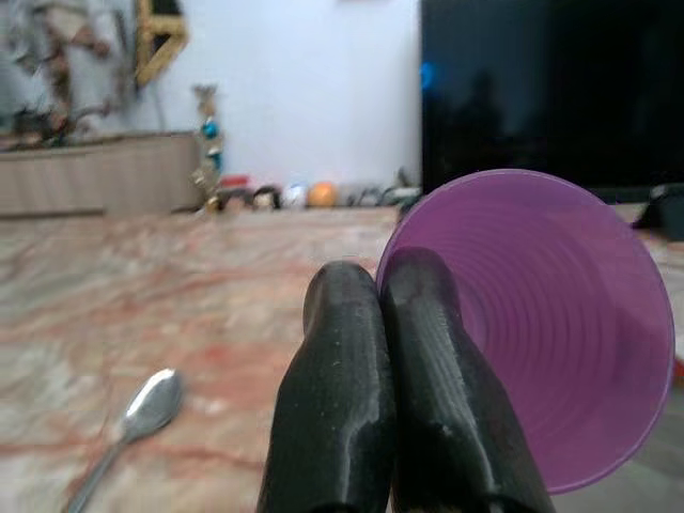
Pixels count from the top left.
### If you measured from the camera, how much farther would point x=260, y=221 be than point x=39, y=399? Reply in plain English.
Around 551 millimeters deeper.

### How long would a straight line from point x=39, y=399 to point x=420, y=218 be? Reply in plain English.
It comes to 398 millimeters.

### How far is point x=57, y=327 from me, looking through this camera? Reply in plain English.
Estimated at 497 millimeters.

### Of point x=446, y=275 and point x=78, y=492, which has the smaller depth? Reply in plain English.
The closer one is point x=446, y=275.

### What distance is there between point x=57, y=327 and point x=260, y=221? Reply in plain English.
Straight line: 476 millimeters.

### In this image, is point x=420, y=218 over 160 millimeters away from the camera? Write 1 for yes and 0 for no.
0

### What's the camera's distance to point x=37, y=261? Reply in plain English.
Point x=37, y=261 sits about 753 millimeters away.

